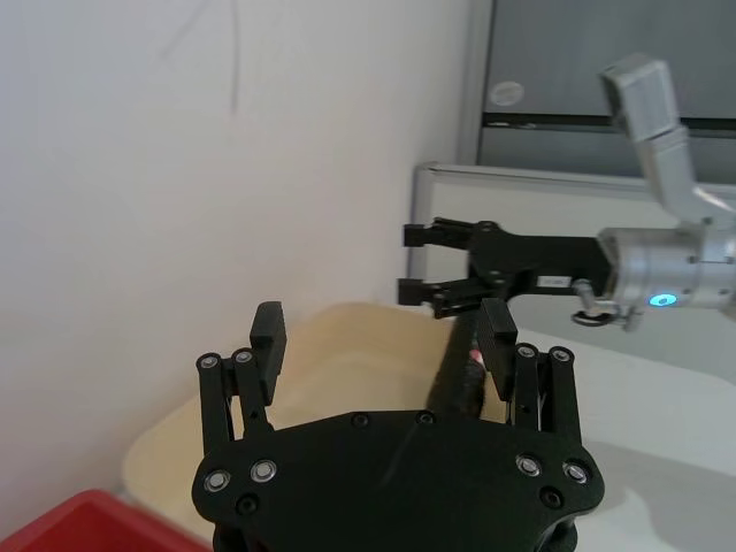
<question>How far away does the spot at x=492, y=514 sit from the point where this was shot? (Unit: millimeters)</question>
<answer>98</answer>
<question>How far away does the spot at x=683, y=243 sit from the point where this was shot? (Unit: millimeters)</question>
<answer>294</answer>
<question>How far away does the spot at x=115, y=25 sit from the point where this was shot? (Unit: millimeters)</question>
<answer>297</answer>
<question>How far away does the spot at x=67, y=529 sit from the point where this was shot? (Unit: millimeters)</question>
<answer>290</answer>
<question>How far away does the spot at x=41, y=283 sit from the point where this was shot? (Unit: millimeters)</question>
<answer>297</answer>
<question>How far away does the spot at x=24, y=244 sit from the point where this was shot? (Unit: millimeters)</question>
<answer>283</answer>
